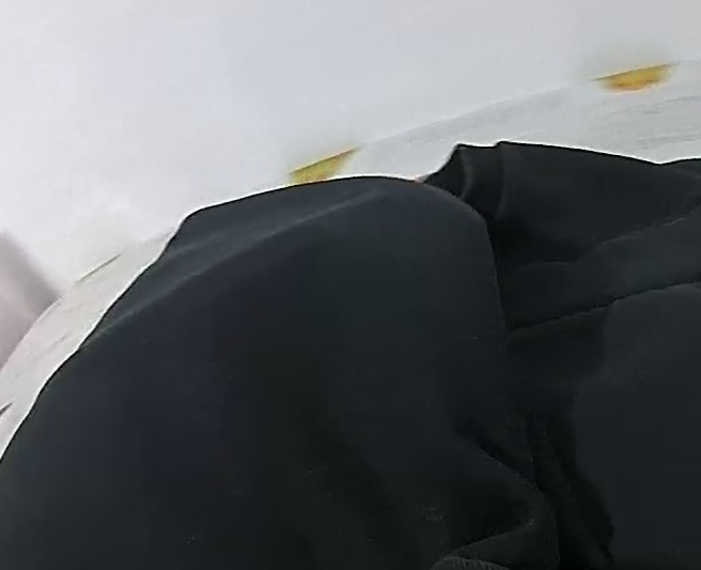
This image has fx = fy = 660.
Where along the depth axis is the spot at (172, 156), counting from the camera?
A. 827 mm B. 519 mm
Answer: B
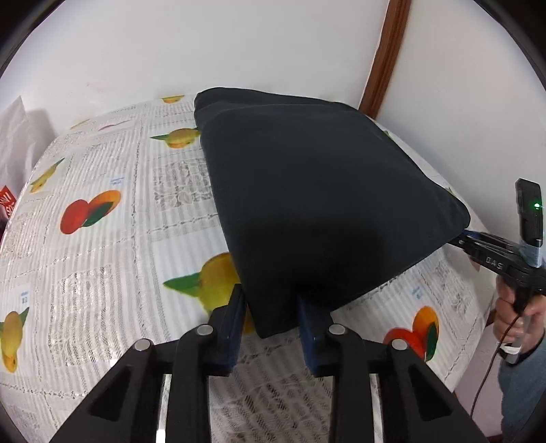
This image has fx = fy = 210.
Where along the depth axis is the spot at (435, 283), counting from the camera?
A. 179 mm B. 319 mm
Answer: A
